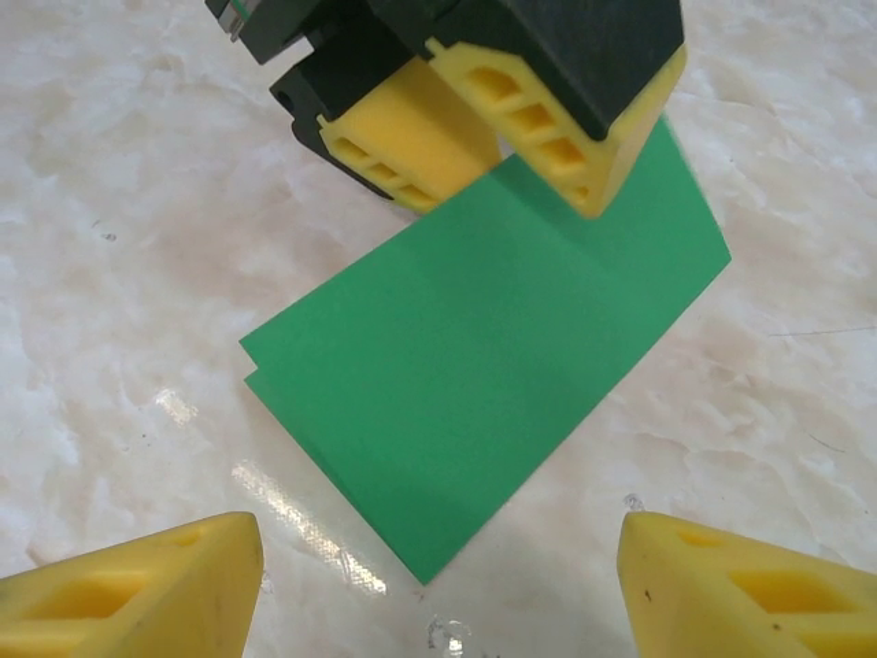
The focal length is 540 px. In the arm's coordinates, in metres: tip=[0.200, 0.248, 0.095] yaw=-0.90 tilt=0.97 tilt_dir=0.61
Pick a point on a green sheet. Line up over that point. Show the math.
Green sheet: pixel (428, 376)
Where the gripper would land: (414, 582)
Gap right in the image ~ 0.001 m
Gap up in the image ~ 0.053 m
Image right, in the arm's axes = (cos(yaw), sin(yaw)) = (cos(-0.90), sin(-0.90)) = (0.622, -0.783)
Image up, in the arm's axes = (-sin(yaw), cos(yaw)) = (0.783, 0.622)
Move = gap right * image right + gap up * image up = 0.001 * (0.622, -0.783) + 0.053 * (0.783, 0.622) = (0.042, 0.032) m
Target = tip + move = (0.200, 0.248) + (0.042, 0.032) = (0.242, 0.280) m
Distance to move = sqrt(0.042**2 + 0.032**2) = 0.053 m
Lined up before moving (within 0.02 m)? 0.053 >= 0.02, so no
